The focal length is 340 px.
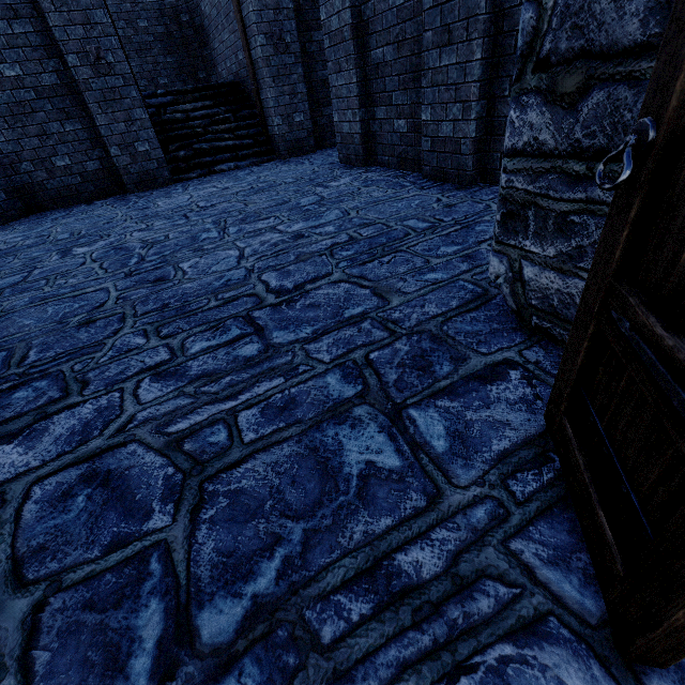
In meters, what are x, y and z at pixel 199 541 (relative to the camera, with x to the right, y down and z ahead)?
(-0.53, 0.73, 1.26)

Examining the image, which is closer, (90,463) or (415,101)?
(90,463)

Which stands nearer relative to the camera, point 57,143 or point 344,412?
point 344,412

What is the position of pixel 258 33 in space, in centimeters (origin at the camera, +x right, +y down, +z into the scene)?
(-182, -670, 743)

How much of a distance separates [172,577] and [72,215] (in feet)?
25.7

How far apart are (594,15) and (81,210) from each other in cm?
854

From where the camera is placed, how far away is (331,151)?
8.90m

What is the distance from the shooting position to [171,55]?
11.9 m

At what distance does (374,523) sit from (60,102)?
31.4 ft

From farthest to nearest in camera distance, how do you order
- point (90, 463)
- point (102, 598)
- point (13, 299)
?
point (13, 299)
point (90, 463)
point (102, 598)

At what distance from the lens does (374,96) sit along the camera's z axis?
19.2 feet

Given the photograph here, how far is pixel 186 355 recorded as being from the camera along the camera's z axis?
88.1 inches

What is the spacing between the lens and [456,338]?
6.59ft

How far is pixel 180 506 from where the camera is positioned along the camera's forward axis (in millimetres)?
1380

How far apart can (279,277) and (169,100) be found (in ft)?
31.4

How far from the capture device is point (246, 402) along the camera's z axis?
1.81m

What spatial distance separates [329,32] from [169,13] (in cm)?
944

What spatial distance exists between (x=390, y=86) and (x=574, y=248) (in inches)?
209

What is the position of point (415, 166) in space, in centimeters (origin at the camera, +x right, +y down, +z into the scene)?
(120, -287, 559)

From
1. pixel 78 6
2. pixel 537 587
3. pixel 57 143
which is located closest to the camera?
pixel 537 587

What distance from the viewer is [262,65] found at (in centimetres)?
776

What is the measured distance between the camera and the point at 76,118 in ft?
22.8

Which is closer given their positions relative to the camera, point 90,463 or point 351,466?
point 351,466
